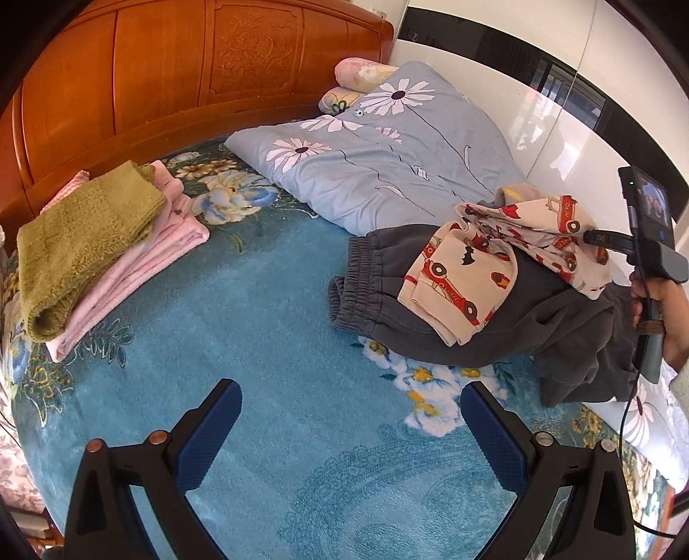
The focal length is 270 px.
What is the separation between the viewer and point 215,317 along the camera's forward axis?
0.974ft

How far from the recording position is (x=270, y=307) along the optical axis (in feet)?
1.067

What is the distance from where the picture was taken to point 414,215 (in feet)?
1.468

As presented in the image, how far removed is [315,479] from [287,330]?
17.4cm

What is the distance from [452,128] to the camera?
0.662m

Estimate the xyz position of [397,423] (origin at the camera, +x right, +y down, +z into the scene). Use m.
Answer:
(0.054, 0.133, 0.267)

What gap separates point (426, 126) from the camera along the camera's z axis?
2.136ft

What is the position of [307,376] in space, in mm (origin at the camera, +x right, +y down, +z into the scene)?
(-45, 81, 281)

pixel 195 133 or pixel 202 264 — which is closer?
pixel 202 264

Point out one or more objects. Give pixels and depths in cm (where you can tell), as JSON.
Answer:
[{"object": "pale blue daisy quilt", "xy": [387, 159], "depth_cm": 55.4}, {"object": "bedspread", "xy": [280, 322], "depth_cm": 31.5}, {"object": "carved wooden headboard", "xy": [193, 65]}, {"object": "grey trousers", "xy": [409, 334], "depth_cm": 31.3}, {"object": "nubby olive towel", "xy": [86, 231]}]

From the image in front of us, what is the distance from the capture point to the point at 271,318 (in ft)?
1.038

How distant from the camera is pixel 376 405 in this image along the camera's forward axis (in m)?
0.276

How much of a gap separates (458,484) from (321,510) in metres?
0.152

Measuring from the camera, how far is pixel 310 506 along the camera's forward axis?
0.192 m

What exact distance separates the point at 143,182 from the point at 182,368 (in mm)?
255

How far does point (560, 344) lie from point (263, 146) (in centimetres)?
65.5

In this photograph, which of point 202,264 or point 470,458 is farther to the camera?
point 202,264

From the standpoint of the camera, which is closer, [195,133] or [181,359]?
[181,359]
